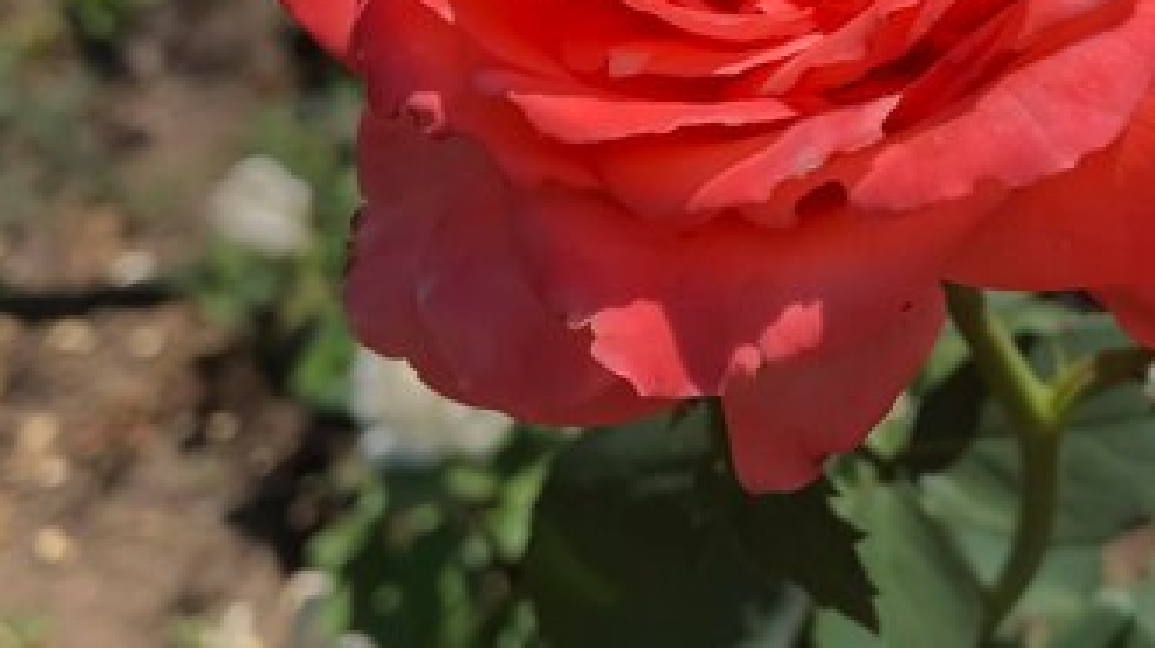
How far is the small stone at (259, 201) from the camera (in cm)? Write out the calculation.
Opposite edges: (207, 207), (312, 207)
Real size ≈ 3.6 cm
Size in pixels = 312 - 207 = 105 px
Focal length ≈ 1710 px
Distance = focal length · real size / size in pixels = 1710 · 3.6 / 105 = 58.6 cm
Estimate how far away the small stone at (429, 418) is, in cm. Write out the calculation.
Opposite edges: (351, 362), (502, 444)
Real size ≈ 3.4 cm
Size in pixels = √((502 - 351)² + (444 - 362)²) = 172 px
Distance = focal length · real size / size in pixels = 1710 · 3.4 / 172 = 33.8 cm
